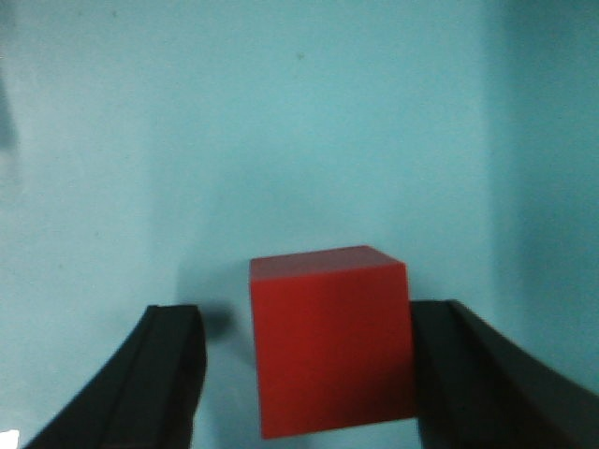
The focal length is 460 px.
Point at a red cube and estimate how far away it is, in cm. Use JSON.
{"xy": [331, 309], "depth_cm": 10.3}
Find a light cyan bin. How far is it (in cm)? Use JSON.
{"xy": [194, 137], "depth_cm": 13.6}
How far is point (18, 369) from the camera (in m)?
0.133
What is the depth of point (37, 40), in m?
0.132
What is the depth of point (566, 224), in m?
0.147
